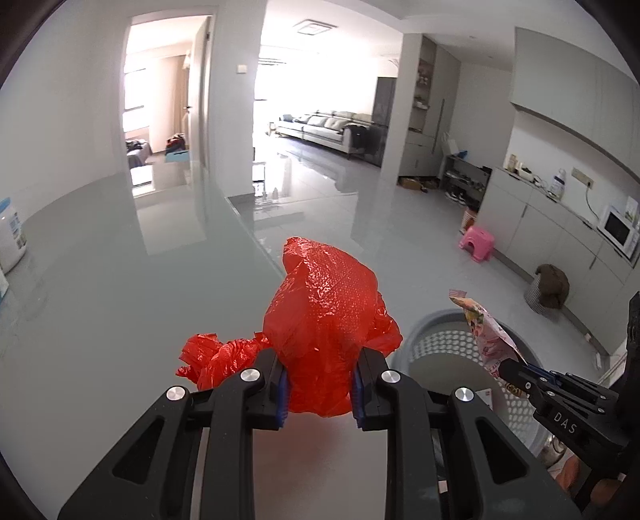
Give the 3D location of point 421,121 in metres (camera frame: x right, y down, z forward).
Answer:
(1.482, -2.151, 2.916)

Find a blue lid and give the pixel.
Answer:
(5,204)

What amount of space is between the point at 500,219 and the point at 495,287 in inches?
28.45

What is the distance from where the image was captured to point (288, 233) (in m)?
1.918

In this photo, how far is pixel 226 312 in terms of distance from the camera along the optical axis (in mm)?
264

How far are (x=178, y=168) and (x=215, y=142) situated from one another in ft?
4.542

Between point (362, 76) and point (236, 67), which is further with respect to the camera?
point (362, 76)

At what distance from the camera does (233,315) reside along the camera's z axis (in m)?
0.262

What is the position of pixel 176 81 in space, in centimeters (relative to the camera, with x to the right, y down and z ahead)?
(-326.2, -422.3, 360.1)

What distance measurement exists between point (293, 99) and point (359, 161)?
3345mm

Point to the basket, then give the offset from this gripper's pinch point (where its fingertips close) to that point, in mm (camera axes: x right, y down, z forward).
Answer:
[435,340], offset (184, 81, 219)

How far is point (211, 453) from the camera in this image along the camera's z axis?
4.2 cm

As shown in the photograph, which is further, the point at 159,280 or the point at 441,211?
the point at 441,211

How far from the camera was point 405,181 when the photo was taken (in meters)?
3.265

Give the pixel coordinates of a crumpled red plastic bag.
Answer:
[326,327]

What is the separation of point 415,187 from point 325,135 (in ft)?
7.811

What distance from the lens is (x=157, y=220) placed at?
42.0cm

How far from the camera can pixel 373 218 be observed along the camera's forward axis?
230.2 cm

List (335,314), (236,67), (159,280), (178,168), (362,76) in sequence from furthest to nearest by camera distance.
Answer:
(362,76) → (236,67) → (178,168) → (159,280) → (335,314)

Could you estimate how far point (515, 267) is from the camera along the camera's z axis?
1795 millimetres
